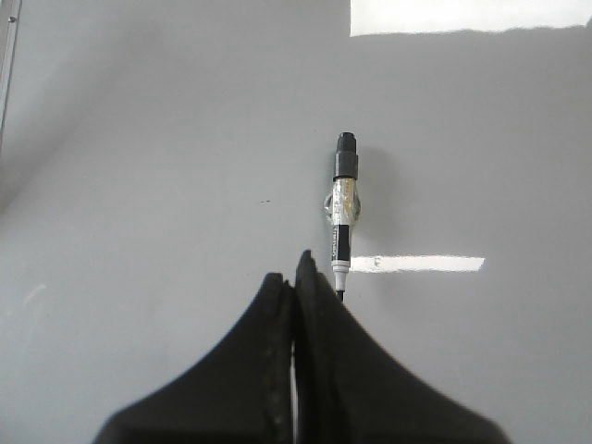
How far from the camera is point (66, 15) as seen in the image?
16.25 inches

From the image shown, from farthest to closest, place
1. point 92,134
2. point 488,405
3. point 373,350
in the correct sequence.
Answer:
point 92,134 → point 488,405 → point 373,350

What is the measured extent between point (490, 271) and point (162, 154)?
289mm

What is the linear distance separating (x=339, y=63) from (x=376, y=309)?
0.708 feet

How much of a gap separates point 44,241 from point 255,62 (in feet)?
0.764

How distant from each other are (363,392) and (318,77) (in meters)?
0.365

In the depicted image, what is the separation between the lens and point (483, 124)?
396 mm

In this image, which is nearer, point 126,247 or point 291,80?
point 126,247

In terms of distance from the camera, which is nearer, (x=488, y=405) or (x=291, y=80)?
(x=488, y=405)

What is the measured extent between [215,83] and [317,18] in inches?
4.37

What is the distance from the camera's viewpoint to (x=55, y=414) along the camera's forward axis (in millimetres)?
347

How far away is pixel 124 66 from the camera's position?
40.4 centimetres

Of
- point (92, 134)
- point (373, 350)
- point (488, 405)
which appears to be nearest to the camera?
point (373, 350)

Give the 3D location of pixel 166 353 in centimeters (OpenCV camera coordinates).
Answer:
(-10.2, 11.9, 35.6)

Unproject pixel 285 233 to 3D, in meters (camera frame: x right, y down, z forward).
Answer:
(-0.010, 0.027, 0.376)

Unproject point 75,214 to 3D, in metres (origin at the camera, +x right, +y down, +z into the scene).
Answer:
(-0.183, 0.011, 0.377)

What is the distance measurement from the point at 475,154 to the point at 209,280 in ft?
0.814

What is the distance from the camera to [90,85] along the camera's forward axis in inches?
15.75

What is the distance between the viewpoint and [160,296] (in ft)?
1.199

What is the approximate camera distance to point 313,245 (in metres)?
0.374

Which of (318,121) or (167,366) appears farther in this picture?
(318,121)

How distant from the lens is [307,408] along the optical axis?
0.090m

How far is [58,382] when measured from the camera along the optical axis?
351 mm
